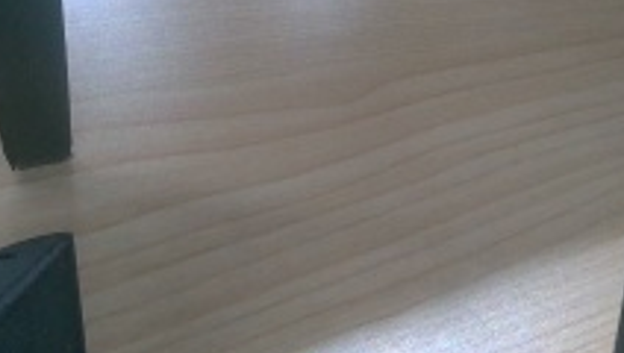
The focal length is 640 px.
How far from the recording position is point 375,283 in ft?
0.48

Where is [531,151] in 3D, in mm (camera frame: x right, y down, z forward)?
(65, -7, 194)

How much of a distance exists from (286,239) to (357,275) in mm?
18

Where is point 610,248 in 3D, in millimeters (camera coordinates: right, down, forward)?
(79, 19, 171)

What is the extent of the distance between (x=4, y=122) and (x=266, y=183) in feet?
0.20

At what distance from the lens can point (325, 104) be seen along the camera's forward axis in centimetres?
18.9

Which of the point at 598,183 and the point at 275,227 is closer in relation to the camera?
the point at 275,227

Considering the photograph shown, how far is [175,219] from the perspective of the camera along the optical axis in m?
0.15

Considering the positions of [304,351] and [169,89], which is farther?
[169,89]

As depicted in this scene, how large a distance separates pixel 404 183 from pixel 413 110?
33 millimetres

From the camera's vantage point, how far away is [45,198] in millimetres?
143

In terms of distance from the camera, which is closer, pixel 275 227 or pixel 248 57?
pixel 275 227

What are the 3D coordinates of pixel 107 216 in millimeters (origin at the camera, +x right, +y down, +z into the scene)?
(-46, 9, 143)

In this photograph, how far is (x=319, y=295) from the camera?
0.460 feet

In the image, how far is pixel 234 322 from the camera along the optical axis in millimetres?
131

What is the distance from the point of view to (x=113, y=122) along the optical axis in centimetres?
16.5

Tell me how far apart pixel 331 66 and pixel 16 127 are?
0.10m

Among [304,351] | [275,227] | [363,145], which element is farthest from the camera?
[363,145]

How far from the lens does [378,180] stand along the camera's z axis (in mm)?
170

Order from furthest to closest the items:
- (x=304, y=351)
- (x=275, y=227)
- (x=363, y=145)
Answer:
(x=363, y=145)
(x=275, y=227)
(x=304, y=351)

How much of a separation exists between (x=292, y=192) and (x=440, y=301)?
4.5 centimetres

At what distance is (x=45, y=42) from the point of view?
122 millimetres

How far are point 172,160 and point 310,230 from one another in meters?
0.04
